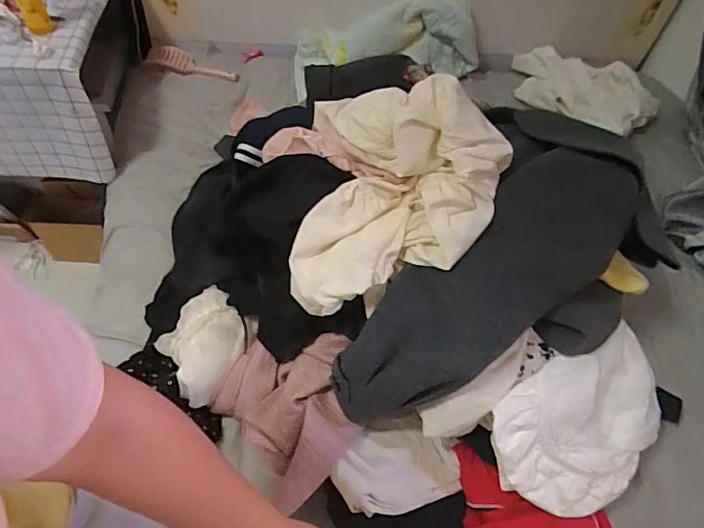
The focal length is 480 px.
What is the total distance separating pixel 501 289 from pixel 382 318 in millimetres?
155

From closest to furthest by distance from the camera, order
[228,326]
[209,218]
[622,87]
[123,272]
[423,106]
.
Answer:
[423,106] → [228,326] → [209,218] → [123,272] → [622,87]

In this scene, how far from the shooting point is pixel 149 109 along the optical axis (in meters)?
1.115

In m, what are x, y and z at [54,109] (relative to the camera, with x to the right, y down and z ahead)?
(-0.567, -0.294, 0.915)

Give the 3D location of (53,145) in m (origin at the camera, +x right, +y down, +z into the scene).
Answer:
(-0.612, -0.242, 0.986)

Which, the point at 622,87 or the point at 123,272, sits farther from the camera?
the point at 622,87

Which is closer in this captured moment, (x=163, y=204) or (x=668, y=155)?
(x=163, y=204)

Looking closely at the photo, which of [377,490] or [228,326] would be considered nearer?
[377,490]

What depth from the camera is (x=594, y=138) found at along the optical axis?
0.784 m

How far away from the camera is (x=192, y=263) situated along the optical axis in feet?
3.025

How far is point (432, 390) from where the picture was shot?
613 mm

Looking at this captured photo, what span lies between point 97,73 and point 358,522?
115.9 centimetres

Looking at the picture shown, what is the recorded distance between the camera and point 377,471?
67.7 cm

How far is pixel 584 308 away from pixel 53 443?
62.3 centimetres

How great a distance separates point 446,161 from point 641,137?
93.5 cm

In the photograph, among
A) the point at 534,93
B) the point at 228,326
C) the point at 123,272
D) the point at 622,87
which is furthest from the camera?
the point at 534,93

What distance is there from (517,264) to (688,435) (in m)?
0.524

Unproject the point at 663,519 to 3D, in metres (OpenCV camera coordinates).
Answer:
(0.491, 0.403, 0.759)

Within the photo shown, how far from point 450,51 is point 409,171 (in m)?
0.773

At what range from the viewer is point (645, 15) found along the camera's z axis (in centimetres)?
133.1

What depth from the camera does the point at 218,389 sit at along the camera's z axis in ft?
2.405

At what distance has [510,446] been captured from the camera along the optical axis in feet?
2.051

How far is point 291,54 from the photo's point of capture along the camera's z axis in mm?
1302
